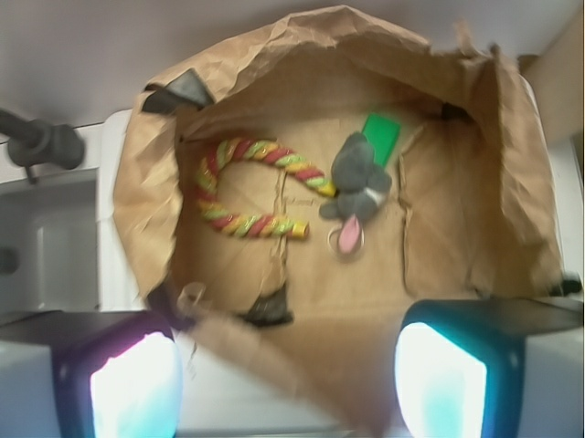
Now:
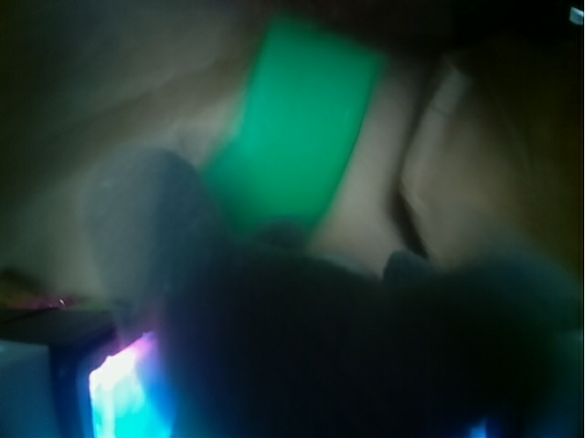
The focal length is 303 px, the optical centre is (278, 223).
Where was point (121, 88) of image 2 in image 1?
[314, 105]
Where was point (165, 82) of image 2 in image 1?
[328, 106]
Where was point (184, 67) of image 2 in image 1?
[335, 103]
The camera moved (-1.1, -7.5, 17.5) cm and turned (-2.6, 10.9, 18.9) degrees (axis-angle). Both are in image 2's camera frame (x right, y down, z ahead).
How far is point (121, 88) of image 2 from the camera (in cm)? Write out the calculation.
Match in image 1: (314, 105)
Lens distortion: too large to triangulate
Depth ≈ 7.9 cm
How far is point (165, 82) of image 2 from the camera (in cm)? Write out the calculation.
Match in image 1: (328, 106)
Lens distortion: small
With the camera's turn undone = (328, 106) rotated by (2.6, -10.9, -18.9) degrees = (228, 90)
Disparity in x = 228 - 165 = 63 px
Pixels from centre = 228 - 278 = -50 px
Depth = (focal length · move right - pixels from centre · move ahead) / disparity = (303 · (-1.1) - (-50) · 17.5) / 63 = (-333.3 - (-875)) / 63 = 541.7 / 63 = 8.6 cm
